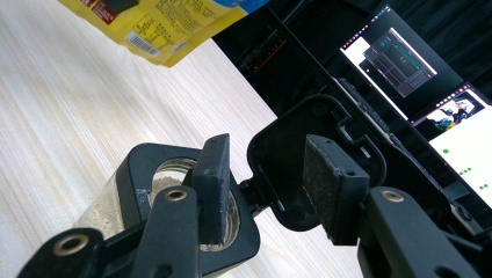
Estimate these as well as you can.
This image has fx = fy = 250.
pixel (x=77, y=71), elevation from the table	0 mm
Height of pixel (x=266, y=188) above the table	93 mm
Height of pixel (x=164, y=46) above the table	74 mm
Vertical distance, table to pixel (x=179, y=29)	100 mm
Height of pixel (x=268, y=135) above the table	113 mm
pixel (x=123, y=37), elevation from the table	61 mm
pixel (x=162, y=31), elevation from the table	88 mm
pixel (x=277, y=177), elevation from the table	103 mm
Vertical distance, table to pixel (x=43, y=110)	0 mm
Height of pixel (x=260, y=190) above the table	88 mm
